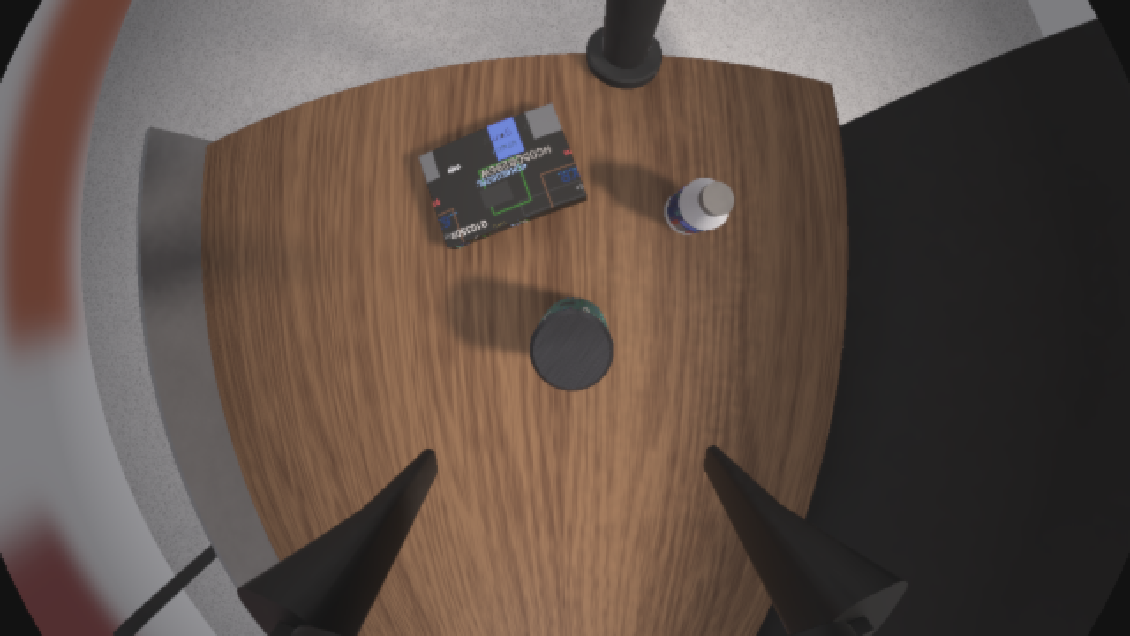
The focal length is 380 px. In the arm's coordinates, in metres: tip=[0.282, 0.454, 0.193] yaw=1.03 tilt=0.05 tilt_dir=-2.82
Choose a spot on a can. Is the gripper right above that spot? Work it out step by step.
Can: at (572, 345)
Going straight down, the gripper lands at: (577, 351)
Gap right in the picture ~ -0.004 m
Gap up in the picture ~ 0.006 m
Picture right, in the arm's axes = (cos(yaw), sin(yaw)) = (cos(1.03), sin(1.03)) = (0.515, 0.857)
Picture up, in the arm's axes = (-sin(yaw), cos(yaw)) = (-0.857, 0.515)
Move = gap right * picture right + gap up * picture up = -0.004 * (0.515, 0.857) + 0.006 * (-0.857, 0.515) = (-0.007, 0.000) m
New position = tip + move = (0.282, 0.454) + (-0.007, 0.000) = (0.275, 0.454) m
Length of the move = sqrt((-0.007)**2 + 0.000**2) = 0.007 m
Lined up (within 0.02 m)? 0.007 < 0.02, so yes
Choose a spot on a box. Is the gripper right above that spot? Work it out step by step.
Box: at (502, 177)
Going straight down, the gripper lands at: (577, 351)
Gap right in the picture ~ -0.078 m
Gap up in the picture ~ 0.168 m
Picture right, in the arm's axes = (cos(yaw), sin(yaw)) = (cos(1.03), sin(1.03)) = (0.515, 0.857)
Picture up, in the arm's axes = (-sin(yaw), cos(yaw)) = (-0.857, 0.515)
Move = gap right * picture right + gap up * picture up = -0.078 * (0.515, 0.857) + 0.168 * (-0.857, 0.515) = (-0.184, 0.020) m
New position = tip + move = (0.282, 0.454) + (-0.184, 0.020) = (0.098, 0.474) m
Length of the move = sqrt((-0.184)**2 + 0.020**2) = 0.185 m
Lined up (within 0.02 m)? 0.185 >= 0.02, so no
